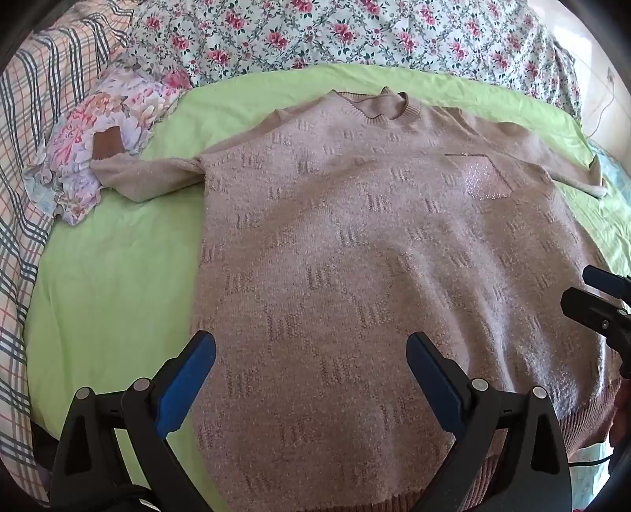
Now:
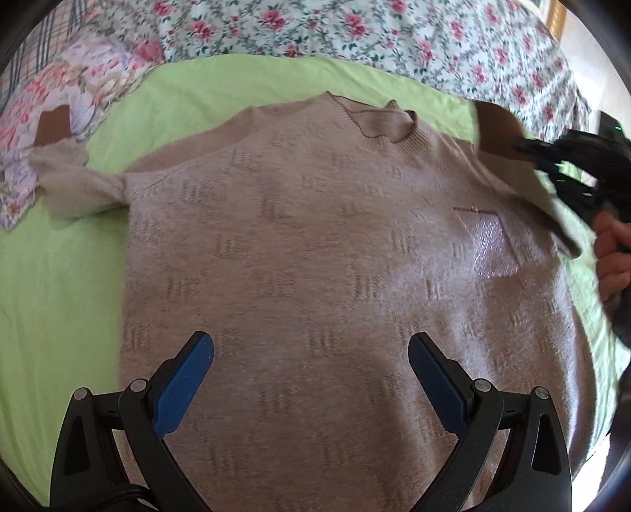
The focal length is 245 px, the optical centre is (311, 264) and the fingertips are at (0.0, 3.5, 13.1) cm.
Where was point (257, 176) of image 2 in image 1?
[291, 148]
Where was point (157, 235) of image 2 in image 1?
[227, 187]
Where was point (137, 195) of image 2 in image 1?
[210, 164]
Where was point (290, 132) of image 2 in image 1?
[310, 120]
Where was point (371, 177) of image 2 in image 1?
[375, 142]
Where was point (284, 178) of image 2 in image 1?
[311, 148]
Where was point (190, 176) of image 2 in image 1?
[246, 151]
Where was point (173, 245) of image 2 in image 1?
[239, 194]
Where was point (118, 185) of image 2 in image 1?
[193, 162]
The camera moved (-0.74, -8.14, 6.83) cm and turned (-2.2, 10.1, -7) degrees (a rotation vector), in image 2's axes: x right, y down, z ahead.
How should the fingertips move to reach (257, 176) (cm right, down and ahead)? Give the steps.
Match in image 1: (291, 148)
Lens distortion: too large to triangulate
Depth by eye ≈ 19.3 cm
Right of the camera ≈ -4.6 cm
Down from the camera ≈ -7.4 cm
Offset = (right, down, depth) - fingertips = (-4.6, -7.4, 19.3) - (0.0, 3.5, 13.1) = (-4.6, -10.9, 6.2) cm
Between the fingers? no
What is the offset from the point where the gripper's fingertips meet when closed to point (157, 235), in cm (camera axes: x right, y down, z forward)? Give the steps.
Match in image 1: (227, 187)
Lens distortion: too large to triangulate
Depth by eye ≈ 15.0 cm
Right of the camera ≈ -11.1 cm
Down from the camera ≈ -2.1 cm
Offset = (right, down, depth) - fingertips = (-11.1, -2.1, 15.0) - (0.0, 3.5, 13.1) = (-11.1, -5.6, 1.9) cm
Between the fingers? no
